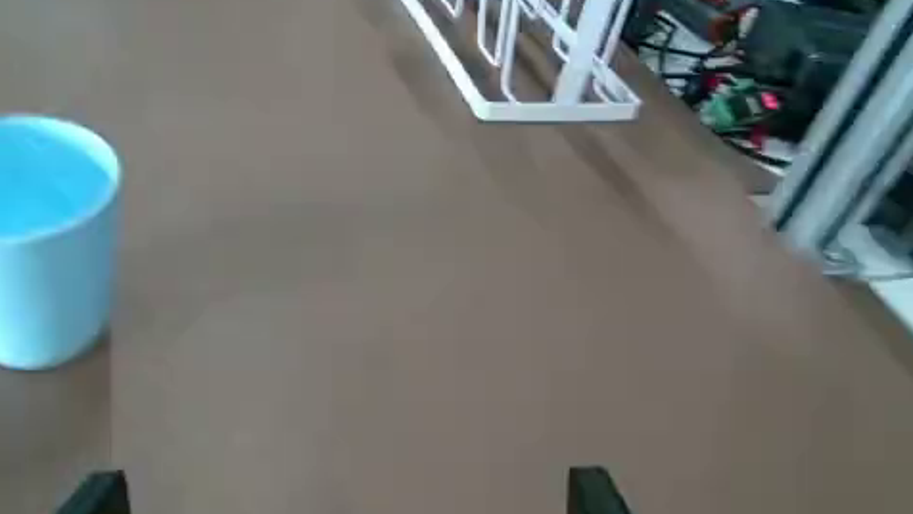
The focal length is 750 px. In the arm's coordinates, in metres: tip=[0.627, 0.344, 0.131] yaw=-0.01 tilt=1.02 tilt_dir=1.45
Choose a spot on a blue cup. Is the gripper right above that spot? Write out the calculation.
Blue cup: at (2, 198)
Where the gripper would land: below the image
Gap right in the image ≈ -0.148 m
Gap up in the image ≈ 0.164 m
Image right, in the arm's axes = (cos(yaw), sin(yaw)) = (cos(-0.01), sin(-0.01)) = (1.000, -0.010)
Image up, in the arm's axes = (-sin(yaw), cos(yaw)) = (0.010, 1.000)
Move = gap right × image right + gap up × image up = -0.148 × (1.000, -0.010) + 0.164 × (0.010, 1.000) = (-0.146, 0.165) m
Target = tip + move = (0.627, 0.344) + (-0.146, 0.165) = (0.481, 0.509) m
Length of the move = √((-0.146)² + 0.165²) = 0.220 m
Lined up (within 0.02 m)? 0.220 ≥ 0.02, so no
